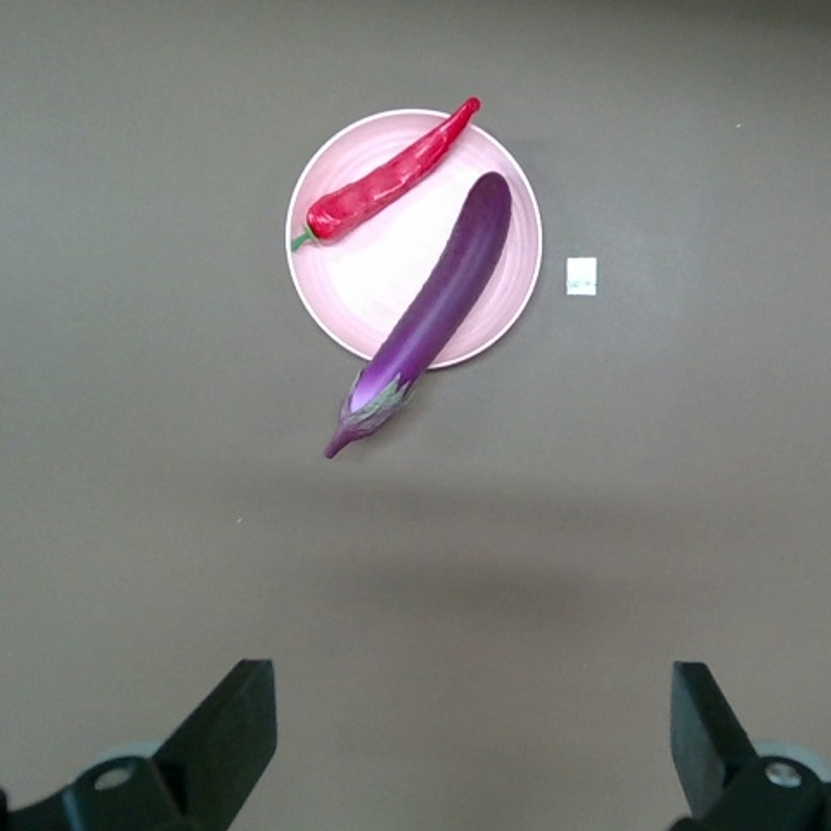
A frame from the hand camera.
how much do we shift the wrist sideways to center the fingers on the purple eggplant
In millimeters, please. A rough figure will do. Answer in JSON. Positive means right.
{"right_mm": -38}
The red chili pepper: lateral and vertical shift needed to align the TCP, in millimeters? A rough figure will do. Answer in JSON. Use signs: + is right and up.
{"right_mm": -120, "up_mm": 197}
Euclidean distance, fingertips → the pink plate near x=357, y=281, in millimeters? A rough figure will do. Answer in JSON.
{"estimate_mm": 433}
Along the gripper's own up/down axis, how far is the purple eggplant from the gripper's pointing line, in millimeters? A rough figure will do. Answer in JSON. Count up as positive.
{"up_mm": 131}
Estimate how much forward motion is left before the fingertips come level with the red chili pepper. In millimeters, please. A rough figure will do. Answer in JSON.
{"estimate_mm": 367}
